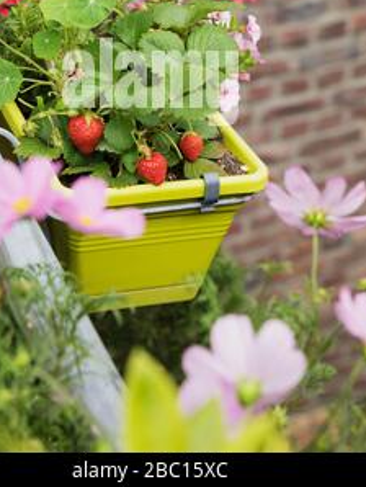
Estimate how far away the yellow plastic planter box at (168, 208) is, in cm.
204.5
